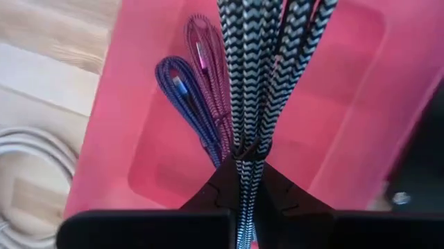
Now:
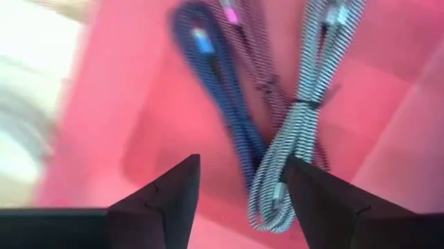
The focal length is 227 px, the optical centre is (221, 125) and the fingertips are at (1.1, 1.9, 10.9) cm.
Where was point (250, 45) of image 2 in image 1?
[212, 85]
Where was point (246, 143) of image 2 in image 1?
[218, 159]
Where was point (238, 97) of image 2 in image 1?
[209, 125]
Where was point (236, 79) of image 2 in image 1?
[206, 112]
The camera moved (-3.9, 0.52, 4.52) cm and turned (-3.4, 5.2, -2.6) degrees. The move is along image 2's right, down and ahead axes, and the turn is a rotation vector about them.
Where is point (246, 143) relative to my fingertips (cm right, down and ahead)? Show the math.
Same point in image 1: (218, 159)
Lens distortion: small
With the camera's turn undone = (218, 159) rotated by (3.4, -5.2, 2.6) degrees = (196, 145)
Shift in x = 196 - 246 = -50 px
Pixels from centre = 196 - 221 = -25 px
Depth = (focal length * move right - pixels from centre * move ahead) / shift = (227 * (-3.9) - (-25) * 4.52) / (-50) = (-885.3 - (-113)) / (-50) = -772.3 / (-50) = 15.4 cm
Right of the camera = (x - centre x) * depth / focal length = (246 - 221) * 15.4 / 227 = 1.7 cm
Down from the camera = (y - centre y) * depth / focal length = (143 - 125) * 15.4 / 227 = 1.2 cm
Offset = (right, down, depth) - fingertips = (1.7, 1.2, 15.4) - (1.1, 1.9, 10.9) = (0.6, -0.7, 4.5) cm
Between the fingers? no
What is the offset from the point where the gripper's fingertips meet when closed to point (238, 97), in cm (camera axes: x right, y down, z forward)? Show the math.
Same point in image 1: (209, 125)
Lens distortion: small
With the camera's turn undone = (209, 125) rotated by (3.4, -5.2, 2.6) degrees = (188, 110)
Shift in x = 188 - 238 = -50 px
Pixels from centre = 188 - 221 = -33 px
Depth = (focal length * move right - pixels from centre * move ahead) / shift = (227 * (-3.9) - (-33) * 4.52) / (-50) = (-885.3 - (-149.16)) / (-50) = -736.14 / (-50) = 14.7 cm
Right of the camera = (x - centre x) * depth / focal length = (238 - 221) * 14.7 / 227 = 1.1 cm
Down from the camera = (y - centre y) * depth / focal length = (97 - 125) * 14.7 / 227 = -1.8 cm
Offset = (right, down, depth) - fingertips = (1.1, -1.8, 14.7) - (1.1, 1.9, 10.9) = (0.0, -3.7, 3.8) cm
Between the fingers? no
